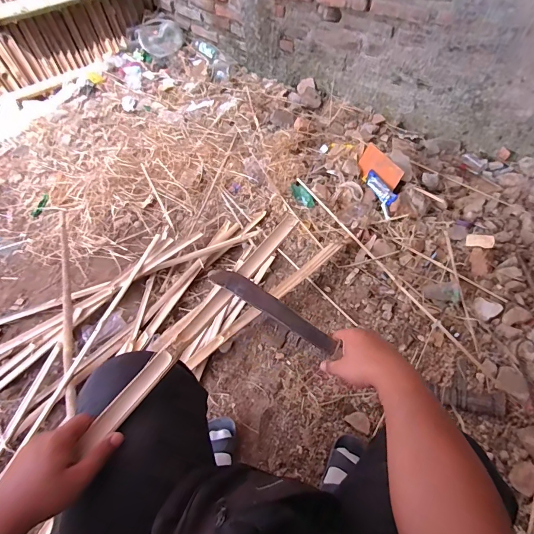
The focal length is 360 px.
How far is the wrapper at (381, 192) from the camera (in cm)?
120.1
